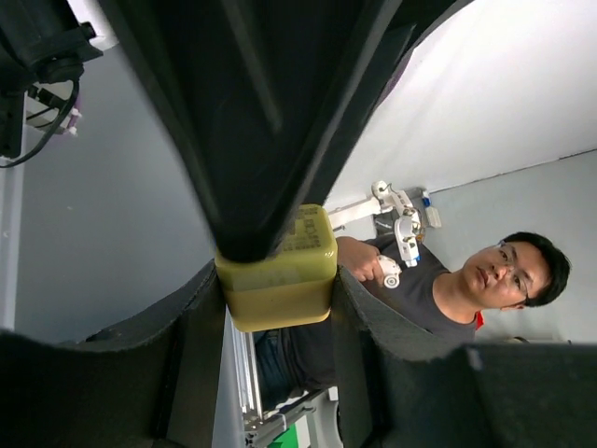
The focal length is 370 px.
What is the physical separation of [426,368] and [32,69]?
44.4 centimetres

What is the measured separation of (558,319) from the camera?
6.368 feet

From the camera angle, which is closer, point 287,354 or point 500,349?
point 500,349

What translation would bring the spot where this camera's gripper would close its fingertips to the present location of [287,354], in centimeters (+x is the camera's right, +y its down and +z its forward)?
(-2.2, 36.3, 93.7)

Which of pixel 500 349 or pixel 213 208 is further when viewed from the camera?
pixel 213 208

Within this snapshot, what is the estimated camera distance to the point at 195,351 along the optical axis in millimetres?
94

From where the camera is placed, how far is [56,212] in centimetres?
43.7

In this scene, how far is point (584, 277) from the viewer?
1915 mm

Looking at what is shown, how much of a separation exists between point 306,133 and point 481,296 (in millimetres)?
945

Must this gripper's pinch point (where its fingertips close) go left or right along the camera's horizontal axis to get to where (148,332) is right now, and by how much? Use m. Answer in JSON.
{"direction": "left", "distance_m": 0.026}

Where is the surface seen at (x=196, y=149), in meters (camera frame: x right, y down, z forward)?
(-0.023, -0.017, 0.083)

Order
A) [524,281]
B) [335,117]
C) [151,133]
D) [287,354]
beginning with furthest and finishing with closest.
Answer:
[287,354] → [524,281] → [151,133] → [335,117]

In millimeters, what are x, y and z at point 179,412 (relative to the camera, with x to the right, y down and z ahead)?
(-27, 42, 82)

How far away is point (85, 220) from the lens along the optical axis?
1.545 feet

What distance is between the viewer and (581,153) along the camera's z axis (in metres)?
2.021

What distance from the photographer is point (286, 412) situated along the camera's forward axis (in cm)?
83.9

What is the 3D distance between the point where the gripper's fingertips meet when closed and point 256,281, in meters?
0.029

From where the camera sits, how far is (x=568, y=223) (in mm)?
1997

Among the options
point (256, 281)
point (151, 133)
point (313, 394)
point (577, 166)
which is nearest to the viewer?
point (256, 281)

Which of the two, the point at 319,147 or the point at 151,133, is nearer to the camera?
the point at 319,147

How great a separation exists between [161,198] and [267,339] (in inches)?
24.24

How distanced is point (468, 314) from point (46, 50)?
3.207ft

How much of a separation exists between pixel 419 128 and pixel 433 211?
1002mm

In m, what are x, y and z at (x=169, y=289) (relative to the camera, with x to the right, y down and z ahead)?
(-0.207, 0.103, 0.589)

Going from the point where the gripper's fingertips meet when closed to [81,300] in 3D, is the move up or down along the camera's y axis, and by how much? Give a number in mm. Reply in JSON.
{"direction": "down", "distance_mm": 72}

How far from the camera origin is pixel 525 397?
32 millimetres
